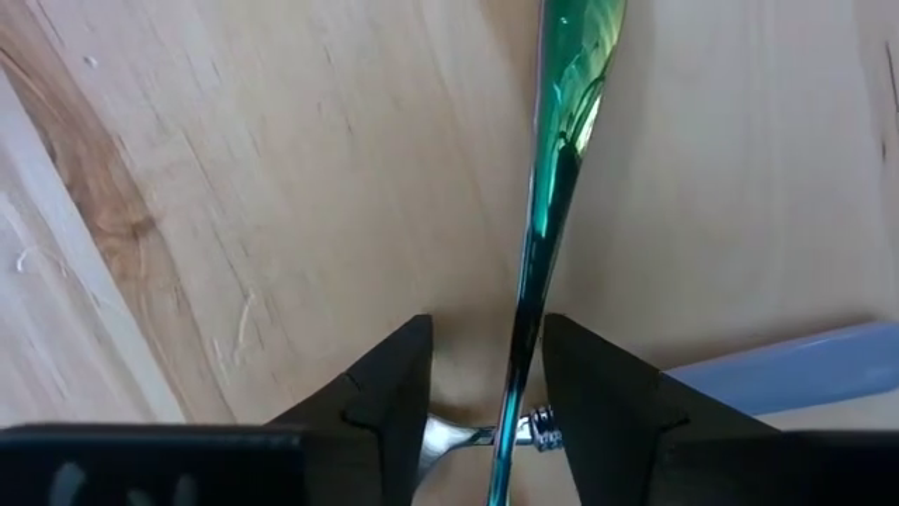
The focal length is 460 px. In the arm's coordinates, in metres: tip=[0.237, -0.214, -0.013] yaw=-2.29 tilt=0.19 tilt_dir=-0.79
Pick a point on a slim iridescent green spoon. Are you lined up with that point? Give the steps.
Slim iridescent green spoon: at (559, 131)
Going straight down, the gripper lands at: (494, 337)
Gap right in the picture: about 0.012 m
Gap up in the picture: about 0.047 m
Picture right, in the arm's axes = (cos(yaw), sin(yaw)) = (cos(-2.29), sin(-2.29)) = (-0.659, -0.752)
Picture up, in the arm's axes = (-sin(yaw), cos(yaw)) = (0.752, -0.659)
Move = gap right * picture right + gap up * picture up = 0.012 * (-0.659, -0.752) + 0.047 * (0.752, -0.659) = (0.027, -0.040) m
Target = tip + move = (0.237, -0.214) + (0.027, -0.040) = (0.264, -0.254) m
Length of the move = sqrt(0.027^2 + (-0.040)^2) = 0.048 m
Lined up (within 0.02 m)? 0.048 >= 0.02, so no
